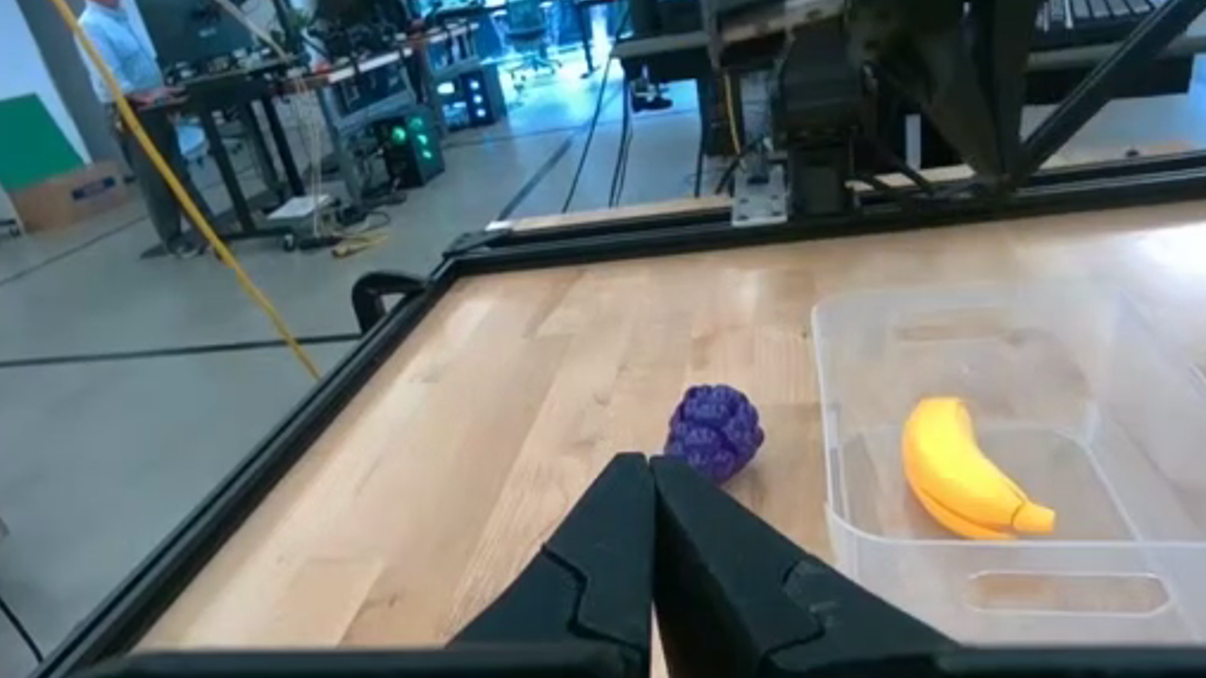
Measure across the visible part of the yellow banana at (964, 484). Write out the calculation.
Actual span ≈ 3.4 cm
Opposite edges: (930, 513), (992, 461)
Apparent span = √((992 - 930)² + (513 - 461)²) = 81 px
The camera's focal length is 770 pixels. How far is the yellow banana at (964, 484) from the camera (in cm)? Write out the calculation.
Depth = focal length × actual span / apparent span = 770 × 3.4 / 81 = 32.3 cm
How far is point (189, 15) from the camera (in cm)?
355.6
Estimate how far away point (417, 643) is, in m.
0.34
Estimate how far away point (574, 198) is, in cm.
333.5
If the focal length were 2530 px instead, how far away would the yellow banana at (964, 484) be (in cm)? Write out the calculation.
Depth = focal length × actual span / apparent span = 2530 × 3.4 / 81 = 106.2 cm
